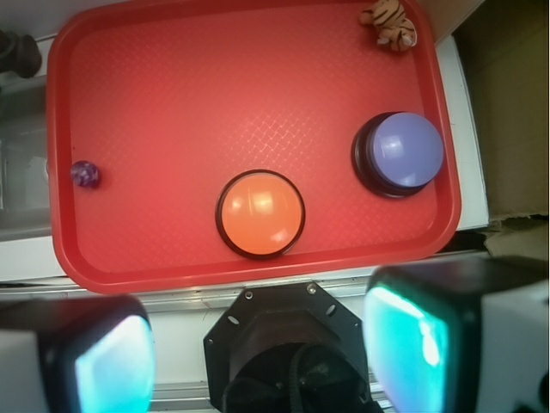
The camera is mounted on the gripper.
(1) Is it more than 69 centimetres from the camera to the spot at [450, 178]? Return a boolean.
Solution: False
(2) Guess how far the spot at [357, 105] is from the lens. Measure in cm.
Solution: Roughly 29.5 centimetres.
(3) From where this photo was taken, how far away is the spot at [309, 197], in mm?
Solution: It's about 290 millimetres away.
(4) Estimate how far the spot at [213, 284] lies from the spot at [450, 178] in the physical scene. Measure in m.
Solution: Looks like 0.258 metres.
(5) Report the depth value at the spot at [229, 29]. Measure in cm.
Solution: Somewhere near 29.8 centimetres.
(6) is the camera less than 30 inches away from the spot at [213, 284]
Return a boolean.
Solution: True
